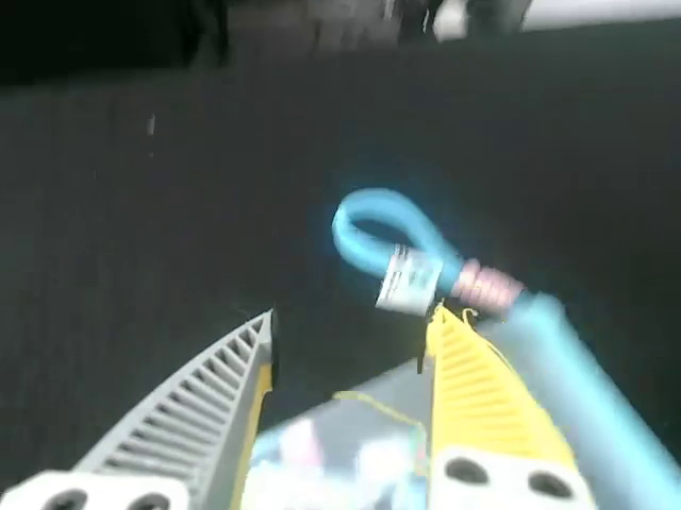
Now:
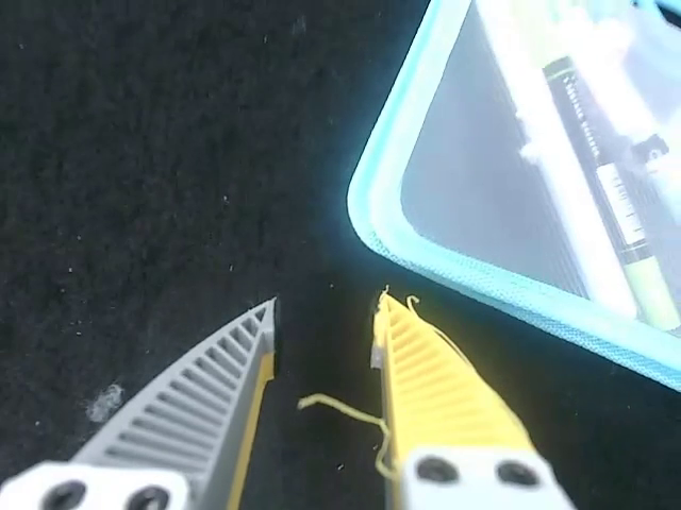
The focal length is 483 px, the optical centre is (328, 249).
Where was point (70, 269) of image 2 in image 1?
out of view
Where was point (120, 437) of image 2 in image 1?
on the gripper
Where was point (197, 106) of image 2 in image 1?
hidden
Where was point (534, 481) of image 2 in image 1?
on the gripper
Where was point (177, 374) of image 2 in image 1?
on the gripper
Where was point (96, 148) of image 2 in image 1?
hidden
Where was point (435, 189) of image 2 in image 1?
[361, 411]
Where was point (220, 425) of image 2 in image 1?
on the gripper
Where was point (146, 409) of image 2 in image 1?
on the gripper
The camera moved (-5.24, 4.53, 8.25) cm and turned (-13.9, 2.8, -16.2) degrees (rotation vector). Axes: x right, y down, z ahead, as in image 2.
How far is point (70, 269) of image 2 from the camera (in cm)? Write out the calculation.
In image 1: out of view, so can't triangulate
Estimated depth ≈ 16.0 cm
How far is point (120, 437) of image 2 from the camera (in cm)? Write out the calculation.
In image 1: it moves with the camera, so can't triangulate
Estimated depth ≈ 8.2 cm
